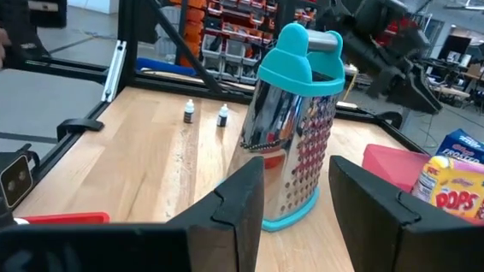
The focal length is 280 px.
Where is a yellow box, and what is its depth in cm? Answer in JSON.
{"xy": [454, 181], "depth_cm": 34.9}
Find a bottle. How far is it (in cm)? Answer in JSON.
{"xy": [222, 114], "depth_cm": 59.1}
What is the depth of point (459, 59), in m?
3.93
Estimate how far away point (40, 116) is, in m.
2.00
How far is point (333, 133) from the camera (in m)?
0.72
